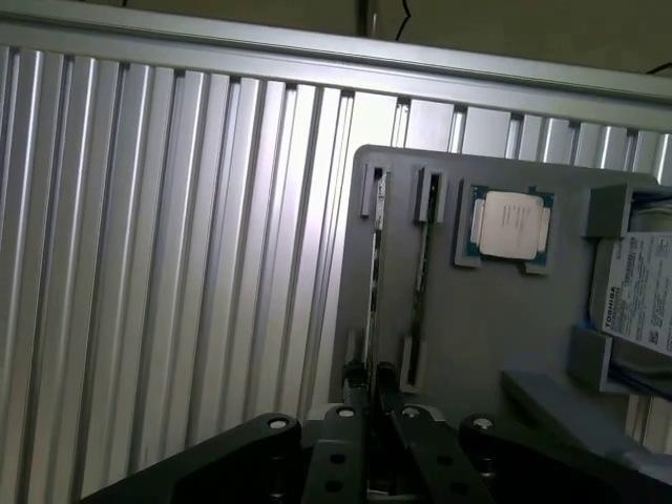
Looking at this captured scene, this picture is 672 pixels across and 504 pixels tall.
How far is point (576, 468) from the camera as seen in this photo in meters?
0.080

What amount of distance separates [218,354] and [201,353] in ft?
0.043

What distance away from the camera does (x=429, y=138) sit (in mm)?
286

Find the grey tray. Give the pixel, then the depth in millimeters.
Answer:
(473,342), 280 millimeters

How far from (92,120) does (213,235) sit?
120 mm

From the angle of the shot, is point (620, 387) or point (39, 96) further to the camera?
point (39, 96)

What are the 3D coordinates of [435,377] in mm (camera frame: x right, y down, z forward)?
(68, 82, 282)

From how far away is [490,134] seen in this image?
0.284m

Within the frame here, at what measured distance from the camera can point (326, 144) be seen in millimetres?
289

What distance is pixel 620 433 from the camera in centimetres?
17.9

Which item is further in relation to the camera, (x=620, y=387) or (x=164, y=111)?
(x=164, y=111)

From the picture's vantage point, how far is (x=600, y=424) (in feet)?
0.620

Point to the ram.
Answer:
[373, 285]

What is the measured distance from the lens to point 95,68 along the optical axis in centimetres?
29.1

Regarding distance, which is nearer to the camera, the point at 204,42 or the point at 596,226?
the point at 596,226

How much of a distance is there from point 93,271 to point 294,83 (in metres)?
0.196

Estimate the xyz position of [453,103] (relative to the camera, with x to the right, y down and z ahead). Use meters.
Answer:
(0.082, -0.107, 0.286)

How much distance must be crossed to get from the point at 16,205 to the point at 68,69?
0.343 ft

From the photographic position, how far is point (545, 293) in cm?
27.8
